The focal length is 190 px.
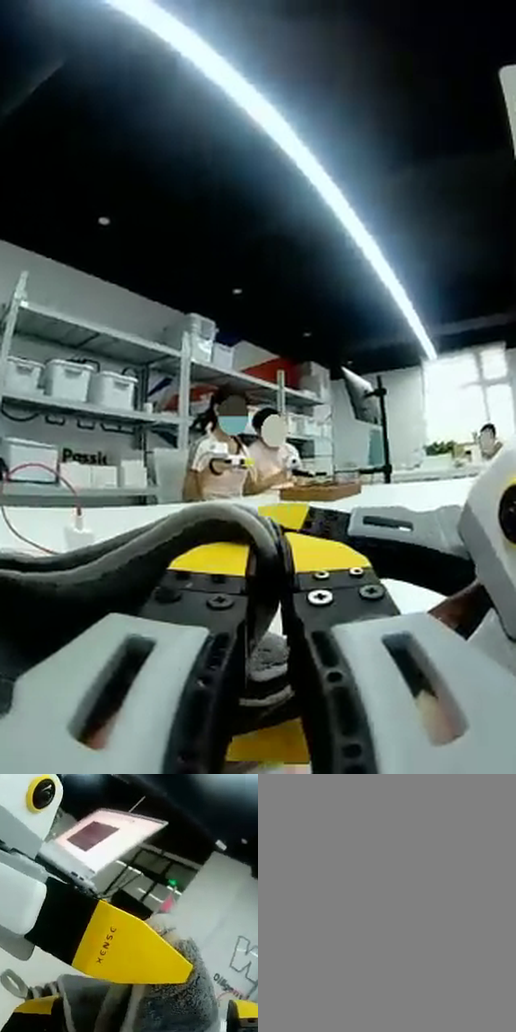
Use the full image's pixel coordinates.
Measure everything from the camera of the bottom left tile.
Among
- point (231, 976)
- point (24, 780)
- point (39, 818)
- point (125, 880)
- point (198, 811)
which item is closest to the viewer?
point (24, 780)

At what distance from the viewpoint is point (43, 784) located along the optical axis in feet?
0.311

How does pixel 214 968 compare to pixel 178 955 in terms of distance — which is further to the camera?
pixel 214 968

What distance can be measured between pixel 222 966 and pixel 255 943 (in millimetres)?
579

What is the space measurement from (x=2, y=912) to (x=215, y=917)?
8.809ft

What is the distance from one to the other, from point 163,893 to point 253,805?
3.208 metres

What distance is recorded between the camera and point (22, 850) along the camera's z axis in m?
0.110

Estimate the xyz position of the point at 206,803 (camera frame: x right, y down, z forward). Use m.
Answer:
(0.208, -0.280, 0.442)

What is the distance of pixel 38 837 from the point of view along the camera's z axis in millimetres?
119

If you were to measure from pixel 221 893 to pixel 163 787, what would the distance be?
242.8 cm

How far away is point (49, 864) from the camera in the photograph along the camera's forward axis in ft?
1.065

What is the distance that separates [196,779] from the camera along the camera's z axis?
43.6 centimetres

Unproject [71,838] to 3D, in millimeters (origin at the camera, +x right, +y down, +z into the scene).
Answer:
(-184, -206, 561)

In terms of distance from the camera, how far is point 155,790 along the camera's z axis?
0.443m

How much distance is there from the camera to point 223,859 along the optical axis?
270.7 centimetres

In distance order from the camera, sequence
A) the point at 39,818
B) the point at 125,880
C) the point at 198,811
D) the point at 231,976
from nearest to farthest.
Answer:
1. the point at 39,818
2. the point at 198,811
3. the point at 231,976
4. the point at 125,880

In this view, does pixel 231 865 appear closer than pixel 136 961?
No

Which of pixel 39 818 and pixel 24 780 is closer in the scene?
pixel 24 780

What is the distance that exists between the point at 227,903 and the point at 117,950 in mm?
2727

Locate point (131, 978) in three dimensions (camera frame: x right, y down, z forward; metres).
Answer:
(0.001, 0.028, 0.066)

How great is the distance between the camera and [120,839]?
457 millimetres

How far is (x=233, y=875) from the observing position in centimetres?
252.6

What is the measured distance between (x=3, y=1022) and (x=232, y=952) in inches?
107.07
